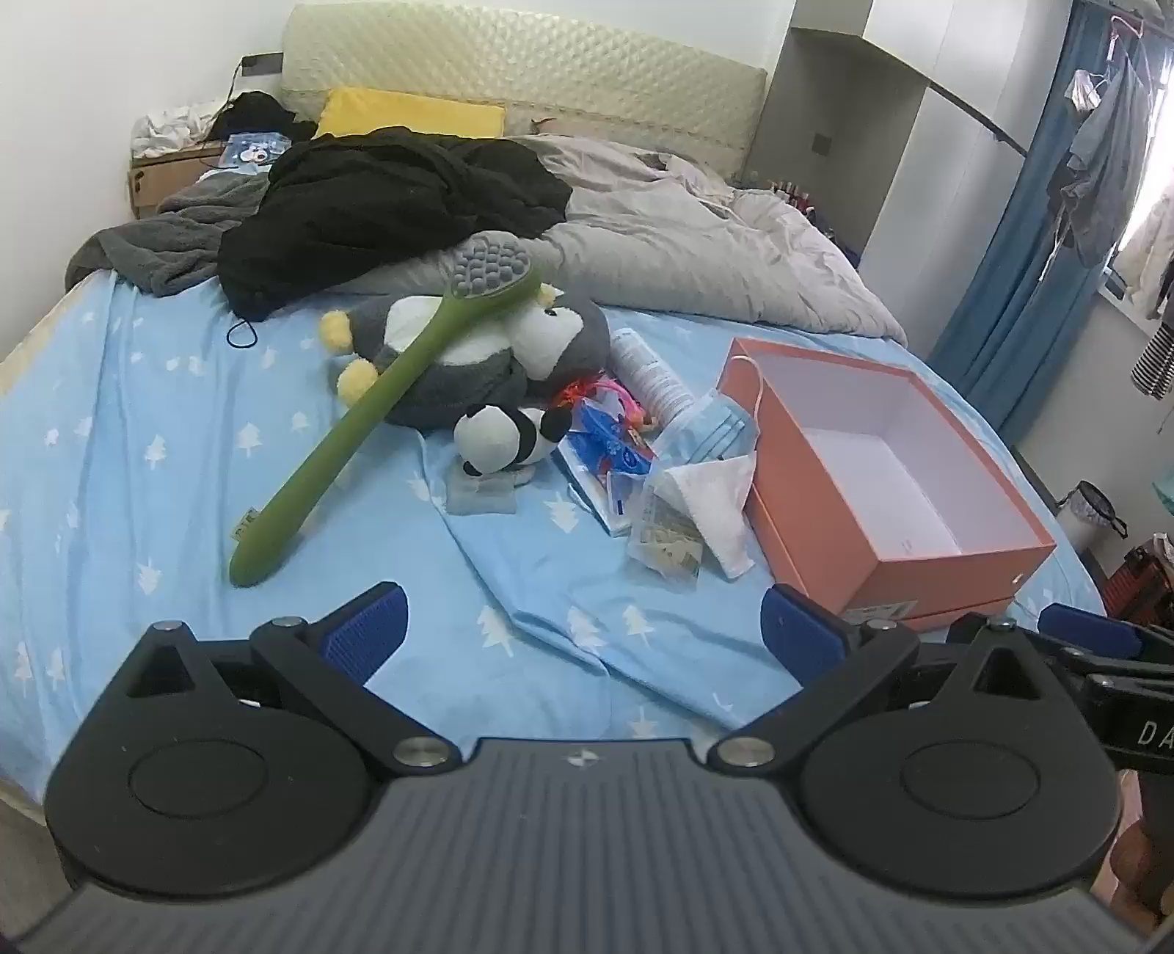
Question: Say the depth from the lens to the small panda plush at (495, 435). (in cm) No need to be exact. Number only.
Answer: 48

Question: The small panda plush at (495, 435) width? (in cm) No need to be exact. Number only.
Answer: 6

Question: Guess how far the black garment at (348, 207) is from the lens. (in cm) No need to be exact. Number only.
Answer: 63

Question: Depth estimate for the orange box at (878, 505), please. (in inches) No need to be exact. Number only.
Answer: 24

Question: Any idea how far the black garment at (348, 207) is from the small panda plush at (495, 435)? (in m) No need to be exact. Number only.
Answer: 0.42

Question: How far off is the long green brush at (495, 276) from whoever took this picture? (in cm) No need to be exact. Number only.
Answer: 54

